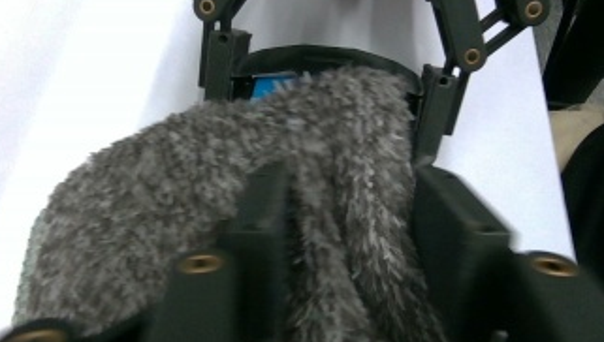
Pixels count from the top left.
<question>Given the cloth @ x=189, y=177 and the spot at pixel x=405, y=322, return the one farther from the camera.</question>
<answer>The cloth @ x=189, y=177 sits farther back.</answer>
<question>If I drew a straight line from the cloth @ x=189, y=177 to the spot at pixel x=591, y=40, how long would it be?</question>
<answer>roughly 43.6cm</answer>
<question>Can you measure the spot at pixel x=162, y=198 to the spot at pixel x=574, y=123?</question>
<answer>It's about 32.0cm.</answer>
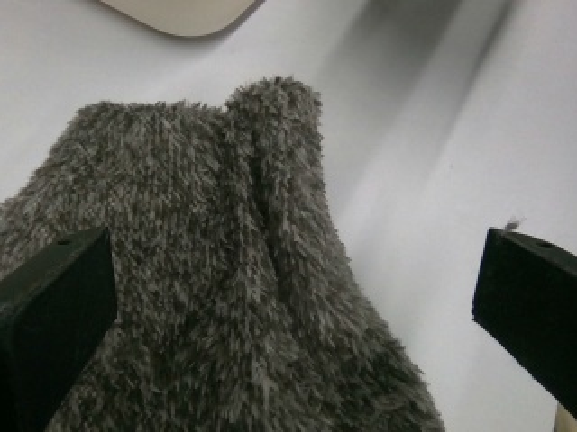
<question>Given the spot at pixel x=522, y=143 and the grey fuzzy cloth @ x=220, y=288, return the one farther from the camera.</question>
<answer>The spot at pixel x=522, y=143 sits farther back.</answer>
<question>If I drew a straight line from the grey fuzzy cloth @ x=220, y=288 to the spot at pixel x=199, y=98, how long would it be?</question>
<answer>roughly 10.6cm</answer>
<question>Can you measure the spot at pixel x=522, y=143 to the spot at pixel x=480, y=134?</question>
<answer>It's about 2.1cm.</answer>
